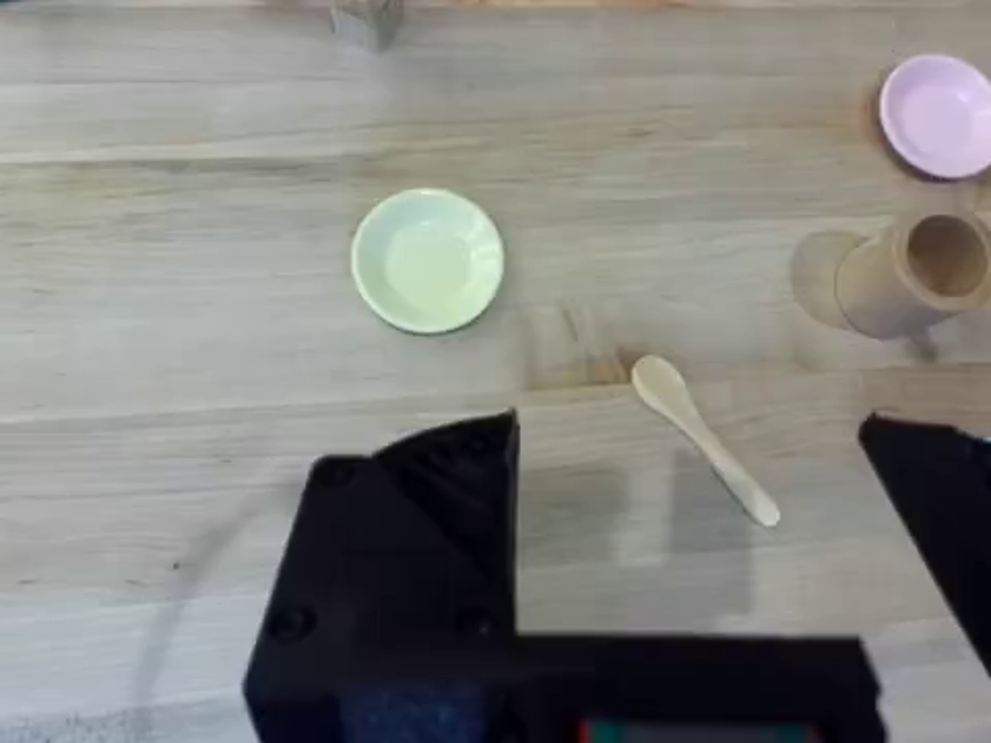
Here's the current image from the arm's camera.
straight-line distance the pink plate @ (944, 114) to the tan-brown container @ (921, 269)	0.12 metres
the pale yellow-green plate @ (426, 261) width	0.08 metres
